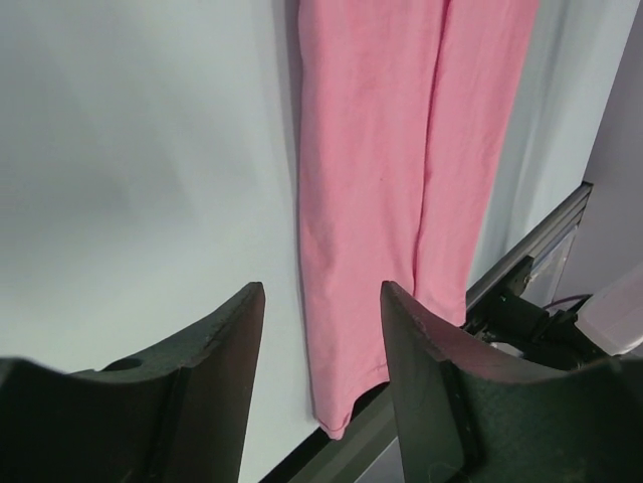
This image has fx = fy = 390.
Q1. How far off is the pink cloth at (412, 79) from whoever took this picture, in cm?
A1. The distance from the camera to the pink cloth at (412, 79) is 23.4 cm.

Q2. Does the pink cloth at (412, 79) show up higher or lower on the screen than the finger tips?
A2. The pink cloth at (412, 79) is higher in the photo.

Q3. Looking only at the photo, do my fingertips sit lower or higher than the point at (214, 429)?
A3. In the photo, the fingertips appear higher than the point at (214, 429).

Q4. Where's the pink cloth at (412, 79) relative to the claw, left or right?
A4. Relative to the end effector, the pink cloth at (412, 79) falls on the right.

